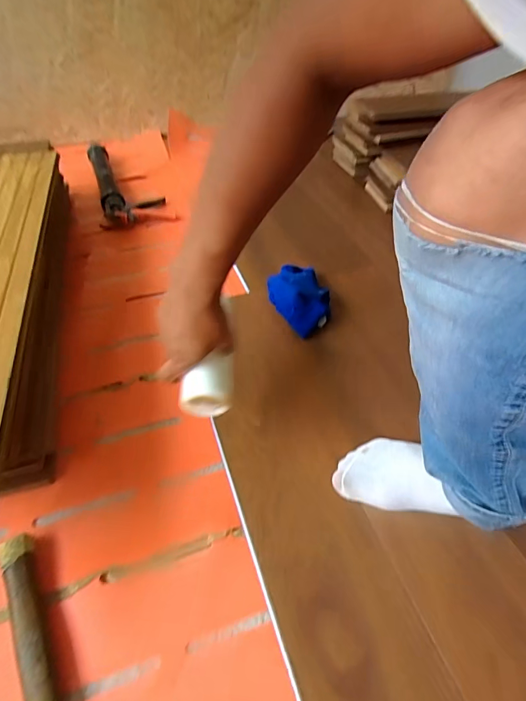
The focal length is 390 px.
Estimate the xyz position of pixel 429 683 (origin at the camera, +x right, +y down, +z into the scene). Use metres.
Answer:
(0.171, 0.343, 0.405)

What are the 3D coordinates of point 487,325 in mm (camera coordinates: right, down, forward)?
(142, -16, 249)

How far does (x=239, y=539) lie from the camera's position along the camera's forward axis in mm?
501

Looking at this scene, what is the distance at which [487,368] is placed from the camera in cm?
26.5

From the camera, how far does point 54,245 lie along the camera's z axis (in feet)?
3.387

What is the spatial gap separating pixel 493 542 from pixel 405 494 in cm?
11.8

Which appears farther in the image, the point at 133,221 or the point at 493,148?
the point at 133,221

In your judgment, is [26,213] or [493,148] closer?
[493,148]

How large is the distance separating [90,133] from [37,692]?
148.1cm

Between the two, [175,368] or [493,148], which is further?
[175,368]

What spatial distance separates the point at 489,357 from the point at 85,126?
1.492m

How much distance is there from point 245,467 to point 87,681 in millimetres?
275

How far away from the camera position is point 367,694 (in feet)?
1.304

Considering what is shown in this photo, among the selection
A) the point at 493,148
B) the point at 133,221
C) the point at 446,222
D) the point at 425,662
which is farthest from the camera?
the point at 133,221

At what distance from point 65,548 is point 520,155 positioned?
0.587 metres

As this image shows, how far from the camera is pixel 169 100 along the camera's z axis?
4.479 feet

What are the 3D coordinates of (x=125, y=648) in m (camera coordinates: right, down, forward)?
(-0.149, 0.322, 0.423)

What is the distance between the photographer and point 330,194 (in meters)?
1.070

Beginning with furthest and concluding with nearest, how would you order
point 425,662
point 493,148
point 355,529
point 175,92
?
1. point 175,92
2. point 355,529
3. point 425,662
4. point 493,148

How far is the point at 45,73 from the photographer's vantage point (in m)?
1.176

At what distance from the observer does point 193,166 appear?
135.8cm

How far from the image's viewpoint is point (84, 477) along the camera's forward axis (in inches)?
22.03

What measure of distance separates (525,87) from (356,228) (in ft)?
2.798
